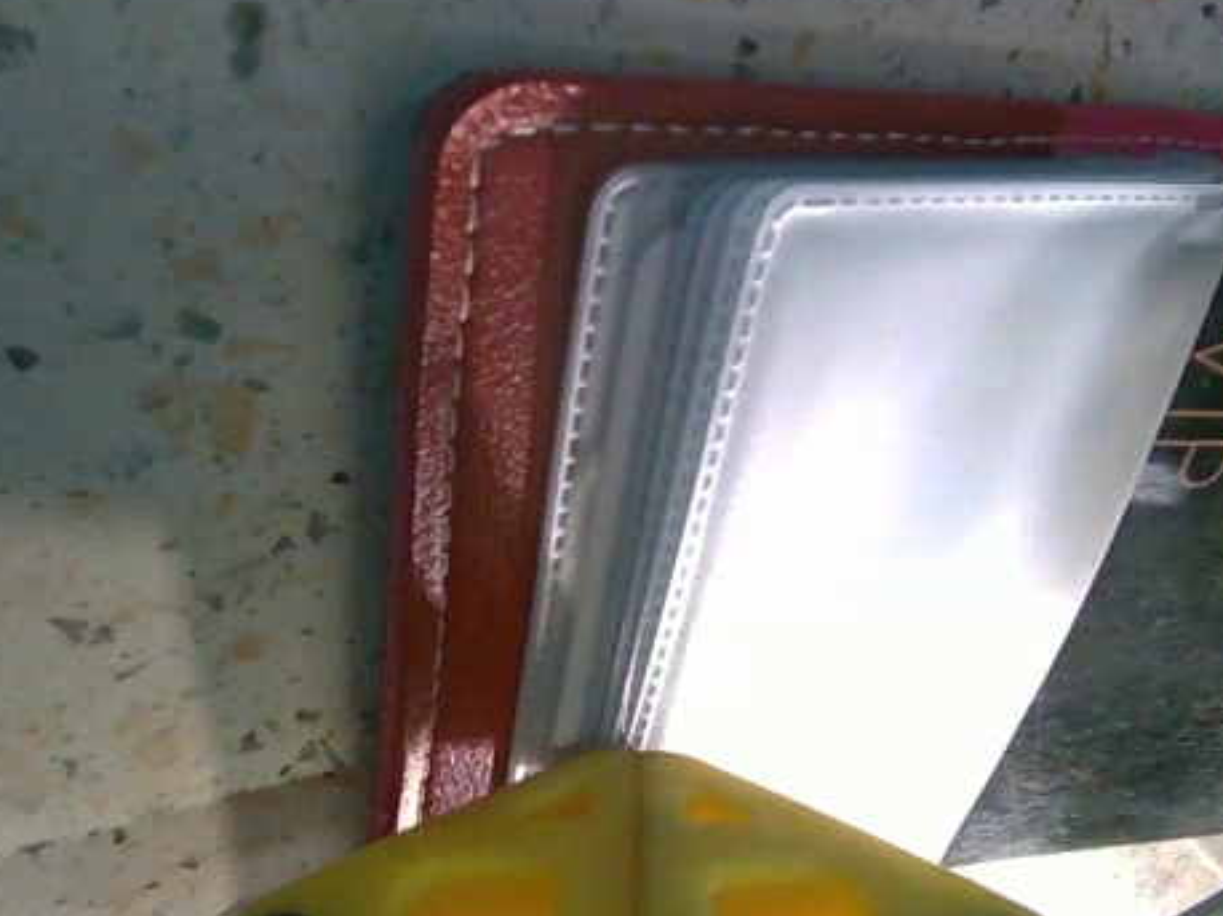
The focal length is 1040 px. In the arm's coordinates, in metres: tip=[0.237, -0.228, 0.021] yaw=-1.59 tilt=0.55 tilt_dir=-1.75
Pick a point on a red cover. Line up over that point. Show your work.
Red cover: at (511, 148)
Spot straight below the gripper: (570, 718)
Error right in the image: about -0.005 m
Error up in the image: about 0.059 m
Image right, in the arm's axes = (cos(yaw), sin(yaw)) = (cos(-1.59), sin(-1.59)) = (-0.019, -1.000)
Image up, in the arm's axes = (-sin(yaw), cos(yaw)) = (1.000, -0.019)
Move = error right * image right + error up * image up = -0.005 * (-0.019, -1.000) + 0.059 * (1.000, -0.019) = (0.059, 0.004) m
Goal = tip + move = (0.237, -0.228) + (0.059, 0.004) = (0.296, -0.224) m
Distance to move = sqrt(0.059^2 + 0.004^2) = 0.059 m
Already lined up (within 0.02 m)? 0.059 >= 0.02, so no
